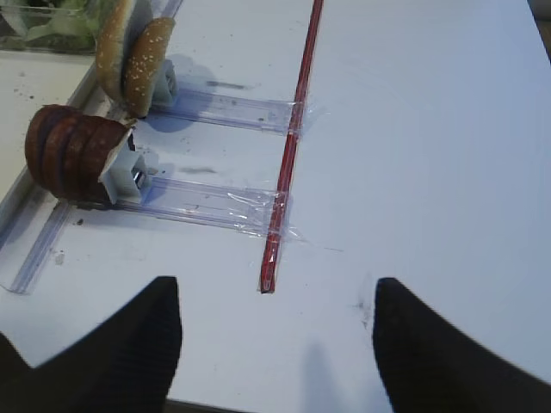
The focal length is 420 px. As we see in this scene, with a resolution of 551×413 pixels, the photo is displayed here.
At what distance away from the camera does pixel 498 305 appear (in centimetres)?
30.3

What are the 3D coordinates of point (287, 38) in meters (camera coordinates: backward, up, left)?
(-0.474, 0.175, -0.010)

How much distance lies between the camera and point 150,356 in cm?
9.5

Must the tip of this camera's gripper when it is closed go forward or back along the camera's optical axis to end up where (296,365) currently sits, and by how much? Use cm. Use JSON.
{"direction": "forward", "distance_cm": 15.3}

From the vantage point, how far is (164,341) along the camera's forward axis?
10.3 centimetres

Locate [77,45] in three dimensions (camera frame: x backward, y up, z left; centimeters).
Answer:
(-42.1, 14.8, 19.9)

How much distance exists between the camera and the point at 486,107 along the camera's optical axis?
0.42m

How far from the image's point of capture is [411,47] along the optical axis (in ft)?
1.56

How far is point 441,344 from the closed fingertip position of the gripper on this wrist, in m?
0.05

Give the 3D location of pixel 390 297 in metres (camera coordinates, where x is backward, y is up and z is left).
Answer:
(-0.103, -0.025, -0.027)

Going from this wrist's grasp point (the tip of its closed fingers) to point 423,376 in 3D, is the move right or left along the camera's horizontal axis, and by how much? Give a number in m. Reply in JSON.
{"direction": "right", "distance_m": 0.029}

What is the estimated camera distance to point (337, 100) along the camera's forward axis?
16.55 inches

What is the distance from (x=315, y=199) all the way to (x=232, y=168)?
0.08 m

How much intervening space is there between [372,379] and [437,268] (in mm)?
99

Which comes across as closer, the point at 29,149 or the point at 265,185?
the point at 29,149

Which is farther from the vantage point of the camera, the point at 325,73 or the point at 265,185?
the point at 325,73

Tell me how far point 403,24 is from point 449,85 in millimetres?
111

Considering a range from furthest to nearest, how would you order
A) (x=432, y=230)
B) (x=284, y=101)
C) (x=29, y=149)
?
(x=284, y=101)
(x=432, y=230)
(x=29, y=149)

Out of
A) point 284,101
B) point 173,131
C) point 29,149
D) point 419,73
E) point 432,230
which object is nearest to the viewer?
point 29,149

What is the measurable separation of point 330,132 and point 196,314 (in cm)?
20.4

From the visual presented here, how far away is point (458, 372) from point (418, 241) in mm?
270

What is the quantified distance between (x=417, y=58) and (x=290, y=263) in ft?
0.96

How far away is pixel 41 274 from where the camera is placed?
29.8 cm

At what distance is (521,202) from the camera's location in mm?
357

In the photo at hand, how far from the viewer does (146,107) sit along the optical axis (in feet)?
1.14

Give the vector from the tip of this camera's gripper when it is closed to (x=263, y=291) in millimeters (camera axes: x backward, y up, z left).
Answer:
(-181, -37, 11)

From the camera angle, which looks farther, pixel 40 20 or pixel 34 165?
pixel 40 20
